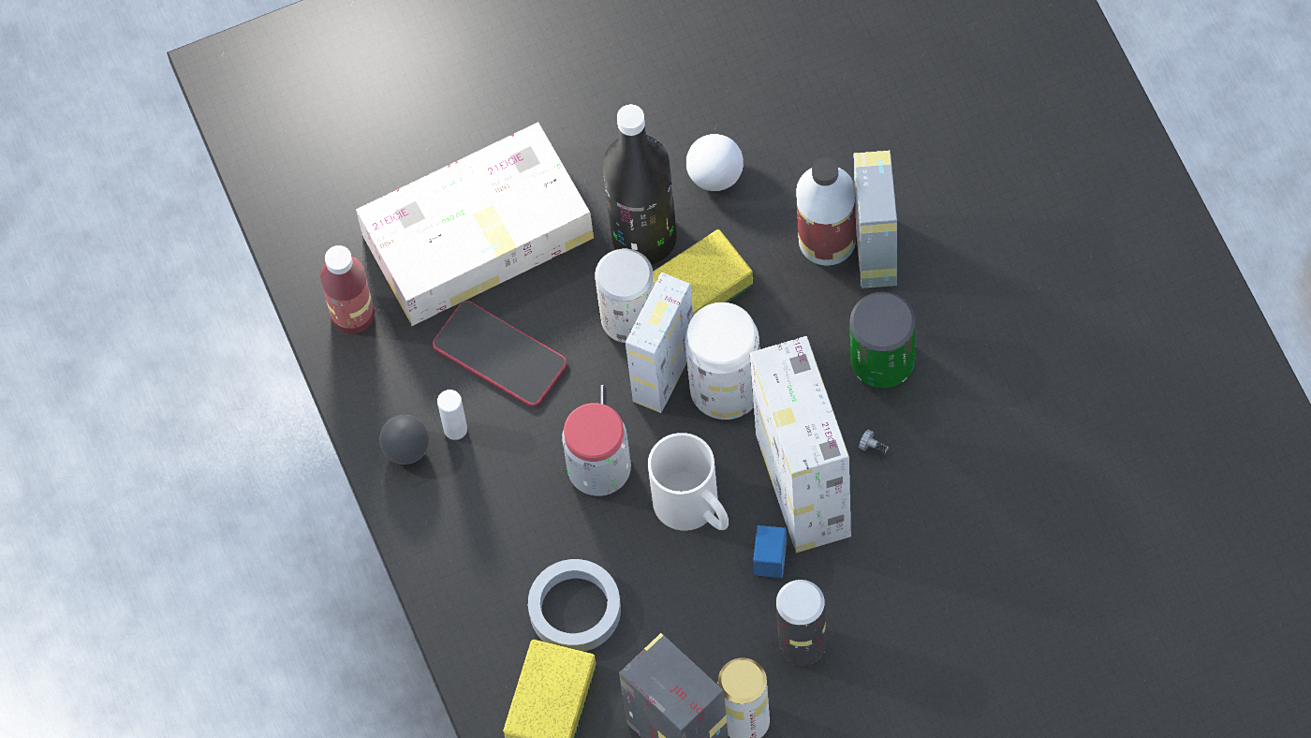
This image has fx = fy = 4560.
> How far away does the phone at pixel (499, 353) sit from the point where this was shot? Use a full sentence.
In camera coordinates, the phone at pixel (499, 353) has a depth of 17.3 feet.
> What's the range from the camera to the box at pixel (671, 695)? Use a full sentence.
The distance from the camera to the box at pixel (671, 695) is 16.1 feet.
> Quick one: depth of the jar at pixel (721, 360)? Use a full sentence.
The z-distance from the camera to the jar at pixel (721, 360) is 16.7 feet.
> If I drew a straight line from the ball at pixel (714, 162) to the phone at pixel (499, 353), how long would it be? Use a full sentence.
The 3D distance between the ball at pixel (714, 162) and the phone at pixel (499, 353) comes to 1.1 feet.
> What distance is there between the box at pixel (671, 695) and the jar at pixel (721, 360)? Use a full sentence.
The distance of the box at pixel (671, 695) from the jar at pixel (721, 360) is about 1.3 feet.
